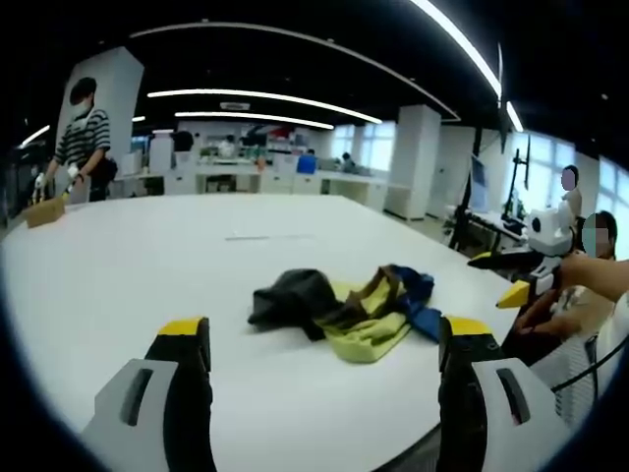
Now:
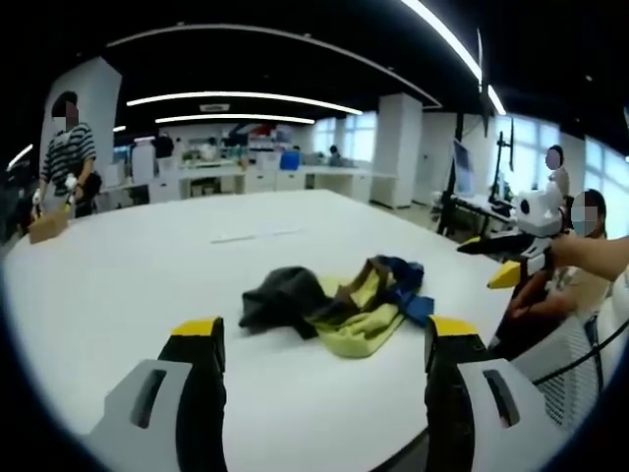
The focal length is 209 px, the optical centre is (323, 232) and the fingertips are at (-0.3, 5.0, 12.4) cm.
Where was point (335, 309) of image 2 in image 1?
[345, 313]
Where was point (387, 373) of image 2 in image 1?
[391, 379]
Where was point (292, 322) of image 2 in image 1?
[301, 323]
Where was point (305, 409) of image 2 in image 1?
[307, 410]
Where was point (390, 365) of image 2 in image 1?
[395, 372]
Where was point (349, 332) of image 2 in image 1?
[356, 337]
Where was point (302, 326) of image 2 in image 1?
[310, 328]
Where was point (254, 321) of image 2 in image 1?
[262, 319]
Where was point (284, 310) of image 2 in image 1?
[295, 310]
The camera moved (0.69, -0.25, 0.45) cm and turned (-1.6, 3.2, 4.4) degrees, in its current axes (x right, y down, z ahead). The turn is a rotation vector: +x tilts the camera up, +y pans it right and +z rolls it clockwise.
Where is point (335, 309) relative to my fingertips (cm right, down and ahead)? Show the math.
Same point in image 1: (345, 313)
Lens distortion: small
With the camera's turn undone = (345, 313) rotated by (1.6, -3.2, -4.4) degrees = (339, 305)
Shift in x = 339 - 335 = 4 px, too small to triangulate
Estimated depth: about 27.0 cm
Right of the camera: about 1.7 cm
Down from the camera: about 10.4 cm
From the fingertips = (right, down, depth) - fingertips = (1.7, 10.4, 27.0) - (-0.3, 5.0, 12.4) = (2.0, 5.4, 14.6) cm
If I closed now, would that point be between the fingertips? no
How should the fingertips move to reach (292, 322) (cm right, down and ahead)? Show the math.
Same point in image 1: (301, 323)
Lens distortion: small
With the camera's turn undone = (301, 323) rotated by (1.6, -3.2, -4.4) degrees = (296, 319)
Shift in x = 296 - 292 = 4 px, too small to triangulate
Estimated depth: about 28.6 cm
Right of the camera: about -4.6 cm
Down from the camera: about 13.2 cm
From the fingertips = (right, down, depth) - fingertips = (-4.6, 13.2, 28.6) - (-0.3, 5.0, 12.4) = (-4.3, 8.2, 16.2) cm
If I closed now, would that point be between the fingertips? no
